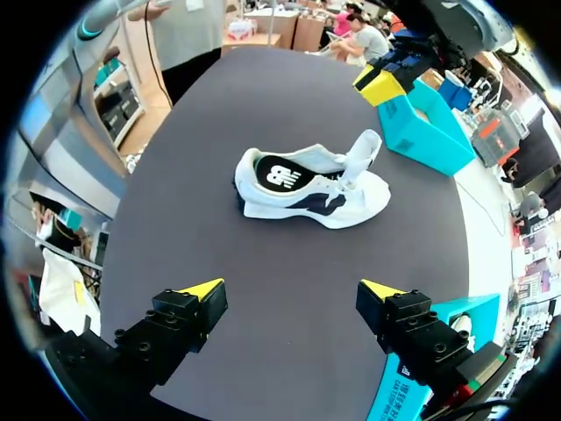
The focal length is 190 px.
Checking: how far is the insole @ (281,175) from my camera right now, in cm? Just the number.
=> 27.8
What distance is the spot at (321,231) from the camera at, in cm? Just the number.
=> 33.6
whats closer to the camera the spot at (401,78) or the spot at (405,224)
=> spot at (401,78)
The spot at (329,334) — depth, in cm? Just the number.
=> 27.3
